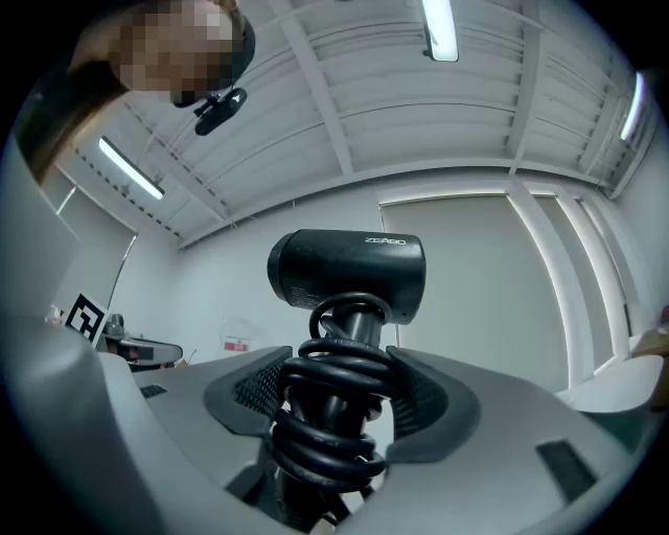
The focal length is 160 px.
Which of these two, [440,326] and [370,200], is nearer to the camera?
[440,326]

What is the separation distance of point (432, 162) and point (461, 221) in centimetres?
75.4

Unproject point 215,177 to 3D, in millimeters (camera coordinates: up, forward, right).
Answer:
(1316, 1813, -1773)

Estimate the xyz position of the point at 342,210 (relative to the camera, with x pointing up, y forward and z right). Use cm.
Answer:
(64.4, 176.7, 7.3)

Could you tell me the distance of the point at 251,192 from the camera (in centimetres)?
211.9

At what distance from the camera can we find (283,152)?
1628 millimetres

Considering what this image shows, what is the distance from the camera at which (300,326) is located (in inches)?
50.04

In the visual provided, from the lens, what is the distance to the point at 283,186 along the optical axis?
2052mm

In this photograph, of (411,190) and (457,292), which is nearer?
(457,292)

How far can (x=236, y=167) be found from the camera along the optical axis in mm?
1745

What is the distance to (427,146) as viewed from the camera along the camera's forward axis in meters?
1.479

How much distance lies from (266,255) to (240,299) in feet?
1.979

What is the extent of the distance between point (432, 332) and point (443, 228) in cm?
109.5

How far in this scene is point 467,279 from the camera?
119.6 centimetres

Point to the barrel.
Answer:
(348, 269)

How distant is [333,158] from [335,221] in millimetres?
824

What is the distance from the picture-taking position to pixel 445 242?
1417 millimetres

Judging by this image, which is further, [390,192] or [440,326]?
[390,192]
